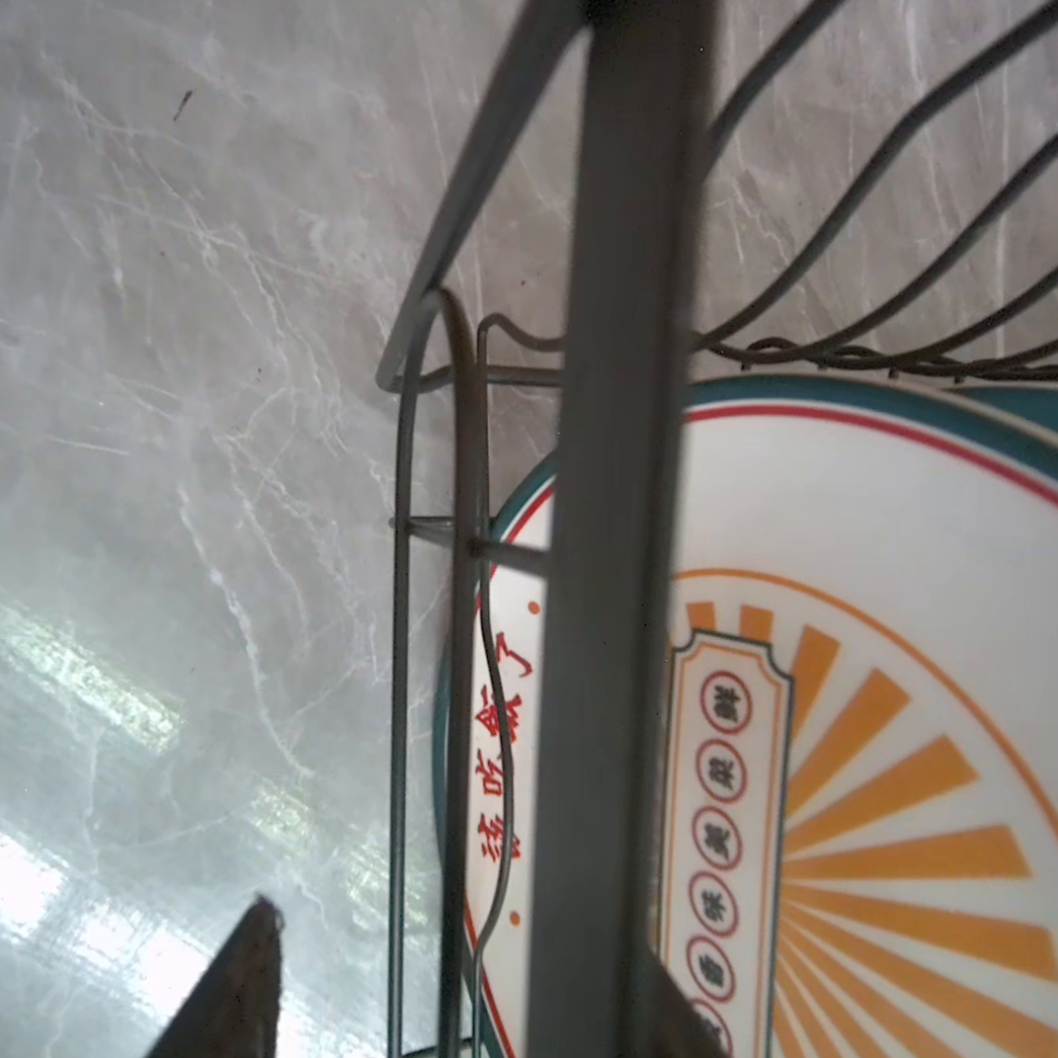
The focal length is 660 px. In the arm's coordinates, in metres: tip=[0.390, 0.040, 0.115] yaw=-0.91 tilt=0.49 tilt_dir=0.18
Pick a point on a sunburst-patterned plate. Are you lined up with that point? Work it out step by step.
Sunburst-patterned plate: at (1033, 802)
Going straight down, the gripper lands at: (341, 734)
Gap right in the picture: about 0.075 m
Gap up in the picture: about 0.022 m (as if seen from straight overhead; perspective puts the point's pixel below the landing spot)
Picture right, in the arm's axes = (cos(yaw), sin(yaw)) = (cos(-0.91), sin(-0.91)) = (0.614, -0.790)
Picture up, in the arm's axes = (-sin(yaw), cos(yaw)) = (0.790, 0.614)
Move = gap right * picture right + gap up * picture up = 0.075 * (0.614, -0.790) + 0.022 * (0.790, 0.614) = (0.063, -0.046) m
Target = tip + move = (0.390, 0.040) + (0.063, -0.046) = (0.453, -0.006) m
Length of the move = sqrt(0.063^2 + (-0.046)^2) = 0.078 m
Lined up (within 0.02 m)? 0.078 >= 0.02, so no
